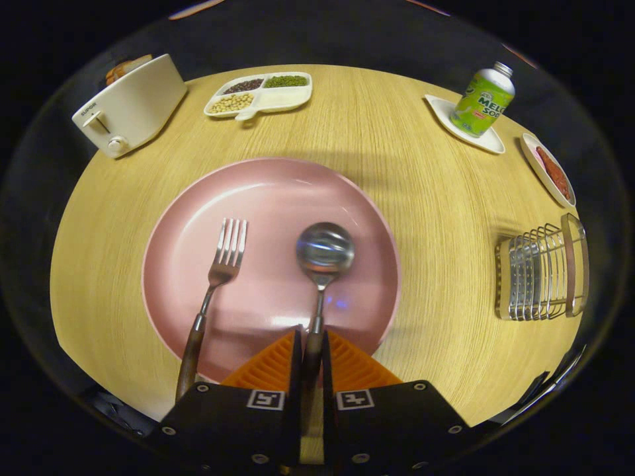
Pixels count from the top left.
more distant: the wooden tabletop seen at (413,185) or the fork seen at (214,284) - The wooden tabletop
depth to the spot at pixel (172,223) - 16.4 centimeters
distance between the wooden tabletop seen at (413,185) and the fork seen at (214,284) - 22.0 centimeters
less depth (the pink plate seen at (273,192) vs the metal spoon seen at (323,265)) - The metal spoon
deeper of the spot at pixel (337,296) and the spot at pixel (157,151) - The spot at pixel (157,151)
